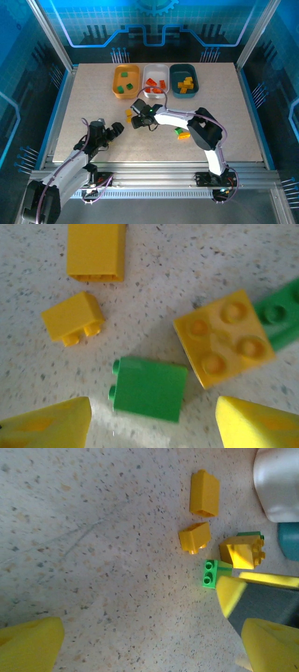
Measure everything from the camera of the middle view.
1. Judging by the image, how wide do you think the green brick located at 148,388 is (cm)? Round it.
Looks like 4 centimeters.
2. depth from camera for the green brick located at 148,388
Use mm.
Roughly 102 millimeters.
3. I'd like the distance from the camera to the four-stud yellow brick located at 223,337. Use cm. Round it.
It's roughly 7 centimeters from the lens.
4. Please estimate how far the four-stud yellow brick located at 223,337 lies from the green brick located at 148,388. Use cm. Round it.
roughly 5 centimeters
